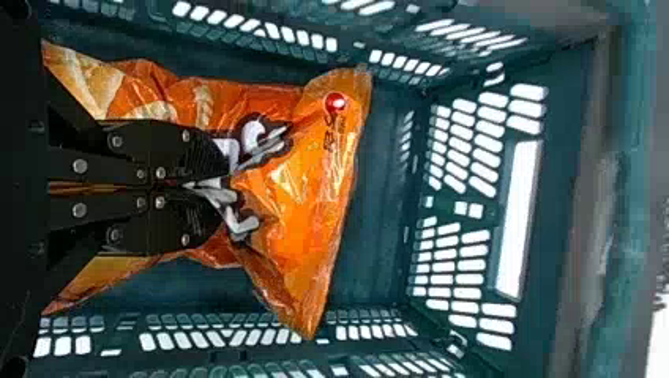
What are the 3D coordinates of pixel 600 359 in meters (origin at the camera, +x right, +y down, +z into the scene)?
(0.114, 0.074, 0.145)

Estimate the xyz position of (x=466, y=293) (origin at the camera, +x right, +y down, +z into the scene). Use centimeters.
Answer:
(8.8, 7.1, 22.7)

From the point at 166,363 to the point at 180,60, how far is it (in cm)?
18.5

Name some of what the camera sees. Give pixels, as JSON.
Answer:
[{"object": "orange snack bag", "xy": [300, 181]}]

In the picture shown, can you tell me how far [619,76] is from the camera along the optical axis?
149 millimetres

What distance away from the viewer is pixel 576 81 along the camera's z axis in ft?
0.541

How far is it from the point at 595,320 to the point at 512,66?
0.142 meters

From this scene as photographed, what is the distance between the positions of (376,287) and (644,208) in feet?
0.621

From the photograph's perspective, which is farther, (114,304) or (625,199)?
(114,304)

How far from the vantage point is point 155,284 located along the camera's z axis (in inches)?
9.13

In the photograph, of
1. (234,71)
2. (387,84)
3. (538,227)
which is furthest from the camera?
(387,84)

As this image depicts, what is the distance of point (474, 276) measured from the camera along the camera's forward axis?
8.73 inches

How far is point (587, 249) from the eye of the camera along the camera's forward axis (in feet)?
0.499

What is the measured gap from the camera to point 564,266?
0.162 m

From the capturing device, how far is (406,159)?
28.9 centimetres

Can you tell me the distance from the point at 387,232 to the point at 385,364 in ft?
0.363

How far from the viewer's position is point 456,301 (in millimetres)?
234

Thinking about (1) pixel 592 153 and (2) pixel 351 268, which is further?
(2) pixel 351 268
